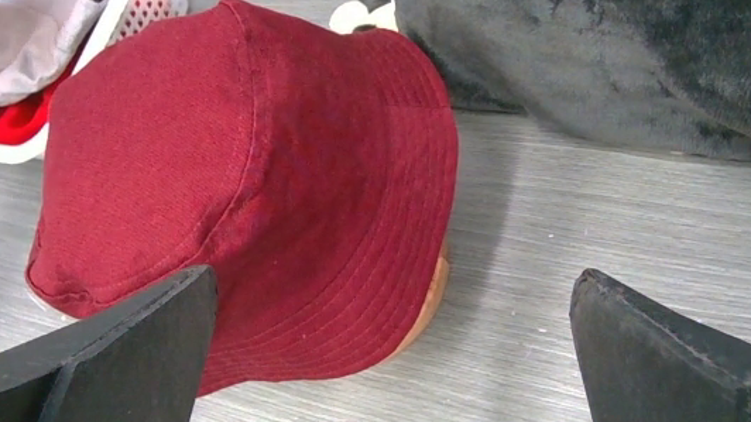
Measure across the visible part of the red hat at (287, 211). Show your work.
Real span ≈ 18.8 cm
Endpoints: (44, 161), (442, 243)
Span in pixels = √((442 − 44)² + (243 − 161)²) = 406 px
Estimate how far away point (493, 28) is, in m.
0.354
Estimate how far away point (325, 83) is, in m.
0.272
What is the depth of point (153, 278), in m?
0.237
